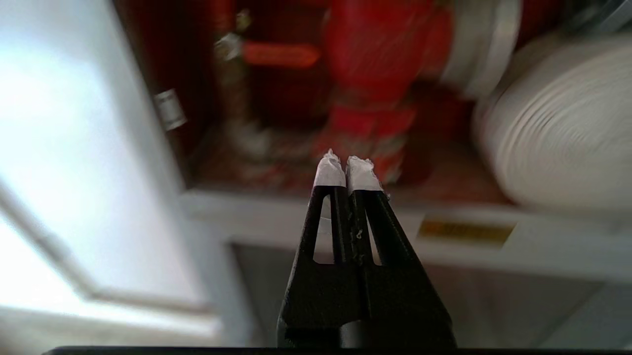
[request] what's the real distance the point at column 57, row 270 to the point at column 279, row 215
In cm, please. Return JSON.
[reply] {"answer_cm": 101.8}
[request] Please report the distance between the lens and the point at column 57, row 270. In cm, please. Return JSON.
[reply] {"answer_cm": 98.2}
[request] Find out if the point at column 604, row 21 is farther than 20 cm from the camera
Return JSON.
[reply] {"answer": true}
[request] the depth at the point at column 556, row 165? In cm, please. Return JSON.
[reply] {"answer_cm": 31.0}
